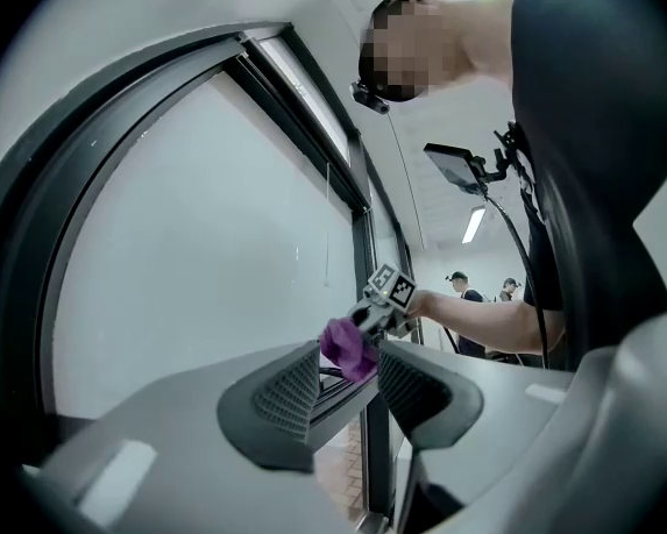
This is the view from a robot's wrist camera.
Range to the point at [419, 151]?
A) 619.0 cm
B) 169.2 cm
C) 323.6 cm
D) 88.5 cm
B)
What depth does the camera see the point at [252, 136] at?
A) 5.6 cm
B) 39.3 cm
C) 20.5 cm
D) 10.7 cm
B)
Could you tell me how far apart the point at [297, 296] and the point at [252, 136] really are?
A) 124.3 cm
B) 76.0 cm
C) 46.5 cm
C)
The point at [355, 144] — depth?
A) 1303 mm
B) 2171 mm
A)
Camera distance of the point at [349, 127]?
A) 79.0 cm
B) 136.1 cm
B)
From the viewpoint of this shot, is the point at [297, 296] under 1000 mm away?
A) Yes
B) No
A)
